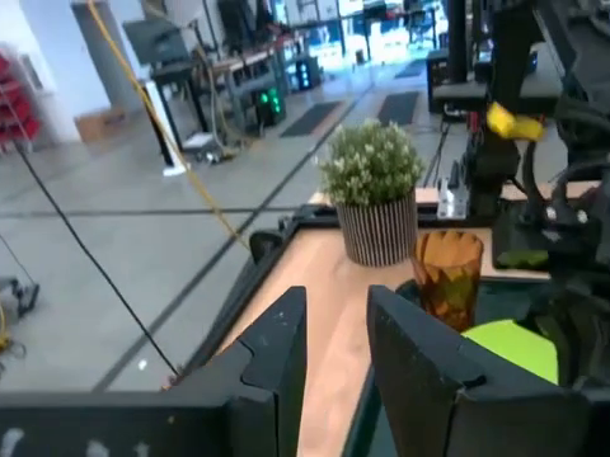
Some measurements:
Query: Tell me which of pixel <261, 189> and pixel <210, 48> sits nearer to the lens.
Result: Pixel <261, 189>.
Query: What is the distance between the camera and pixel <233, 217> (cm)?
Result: 318 centimeters.
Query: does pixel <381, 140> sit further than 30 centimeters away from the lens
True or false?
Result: True.
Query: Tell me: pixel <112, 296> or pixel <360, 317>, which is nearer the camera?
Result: Pixel <360, 317>.
